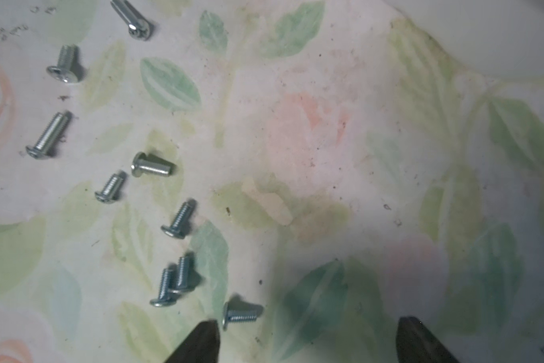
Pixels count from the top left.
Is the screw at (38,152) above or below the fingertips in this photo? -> above
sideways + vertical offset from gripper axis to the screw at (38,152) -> left by 13.2cm, up by 3.7cm
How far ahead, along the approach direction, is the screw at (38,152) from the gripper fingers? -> 6.2cm
